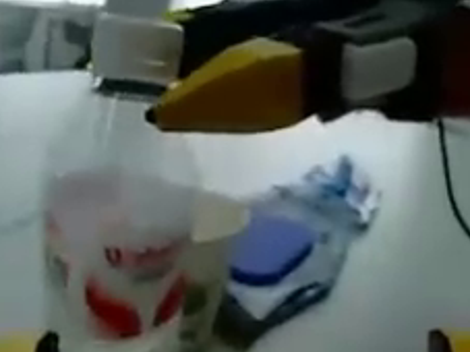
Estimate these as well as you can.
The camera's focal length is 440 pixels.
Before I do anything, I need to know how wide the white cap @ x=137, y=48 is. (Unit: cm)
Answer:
around 2.0 centimetres
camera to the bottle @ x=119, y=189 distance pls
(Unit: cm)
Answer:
around 14.0 centimetres
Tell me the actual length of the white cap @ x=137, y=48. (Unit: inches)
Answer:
around 1.2 inches
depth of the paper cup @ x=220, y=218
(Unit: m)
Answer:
around 0.238 metres
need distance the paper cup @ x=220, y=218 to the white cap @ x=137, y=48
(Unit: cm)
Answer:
around 12.3 centimetres
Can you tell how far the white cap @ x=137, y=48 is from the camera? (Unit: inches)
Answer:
around 5.5 inches
